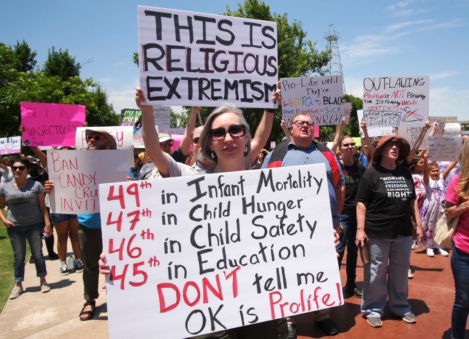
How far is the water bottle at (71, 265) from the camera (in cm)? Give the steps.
Edges: (70, 255), (71, 273)
Physical span ~ 32.6 cm
Span in the image = sqrt((71 - 70)**2 + (273 - 255)**2) = 18 px
Focal length ~ 330 px
Depth = focal length * physical span / span in the image = 330 * 32.6 / 18 = 597.7 cm
